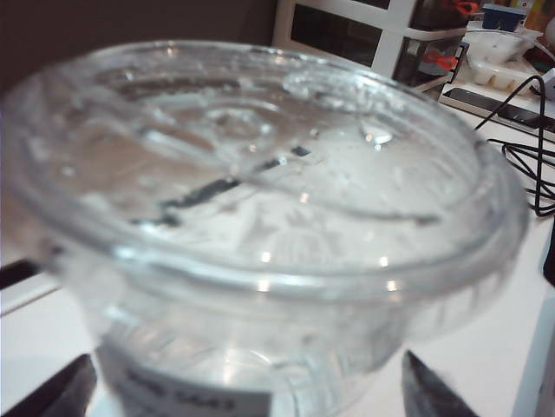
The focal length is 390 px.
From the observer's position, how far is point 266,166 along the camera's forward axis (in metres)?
0.310

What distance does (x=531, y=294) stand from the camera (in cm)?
24.0

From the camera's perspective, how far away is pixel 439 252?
258mm

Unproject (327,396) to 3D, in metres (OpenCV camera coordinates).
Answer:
(0.017, 0.076, 0.162)

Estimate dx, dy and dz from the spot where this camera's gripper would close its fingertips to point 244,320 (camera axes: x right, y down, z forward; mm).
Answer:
(-10, 14, 90)

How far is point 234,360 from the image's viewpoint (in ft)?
0.553

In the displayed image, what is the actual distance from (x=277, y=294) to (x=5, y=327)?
116mm

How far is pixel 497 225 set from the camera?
302mm

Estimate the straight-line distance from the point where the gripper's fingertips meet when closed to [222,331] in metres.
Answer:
0.089

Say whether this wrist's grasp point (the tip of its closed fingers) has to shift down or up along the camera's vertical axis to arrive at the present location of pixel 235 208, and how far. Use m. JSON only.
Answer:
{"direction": "up", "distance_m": 0.039}

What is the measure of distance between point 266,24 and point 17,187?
11.40 inches

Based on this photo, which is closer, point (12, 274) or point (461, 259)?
point (12, 274)

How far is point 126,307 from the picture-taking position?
0.595 feet

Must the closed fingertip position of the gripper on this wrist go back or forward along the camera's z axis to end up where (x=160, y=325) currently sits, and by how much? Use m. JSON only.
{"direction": "forward", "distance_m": 0.082}

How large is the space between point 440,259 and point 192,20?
0.916ft

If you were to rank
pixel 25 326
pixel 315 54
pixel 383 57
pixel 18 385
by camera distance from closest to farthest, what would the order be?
pixel 18 385
pixel 25 326
pixel 383 57
pixel 315 54

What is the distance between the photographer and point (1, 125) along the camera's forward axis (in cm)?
26.0

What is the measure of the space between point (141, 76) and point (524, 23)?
2.533 ft

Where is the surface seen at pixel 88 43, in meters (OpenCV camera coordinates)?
(-0.141, -0.119, 0.285)

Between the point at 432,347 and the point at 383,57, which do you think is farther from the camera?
the point at 383,57

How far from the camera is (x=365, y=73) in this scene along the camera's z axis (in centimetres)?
37.1

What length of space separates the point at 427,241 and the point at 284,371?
0.145 meters

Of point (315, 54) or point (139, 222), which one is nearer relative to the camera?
point (139, 222)

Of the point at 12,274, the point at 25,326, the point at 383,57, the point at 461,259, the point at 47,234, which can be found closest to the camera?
the point at 25,326

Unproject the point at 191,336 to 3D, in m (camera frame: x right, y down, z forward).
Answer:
(-0.042, 0.057, 0.176)

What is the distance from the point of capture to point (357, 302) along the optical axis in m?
0.204

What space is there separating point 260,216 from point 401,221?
0.100 metres
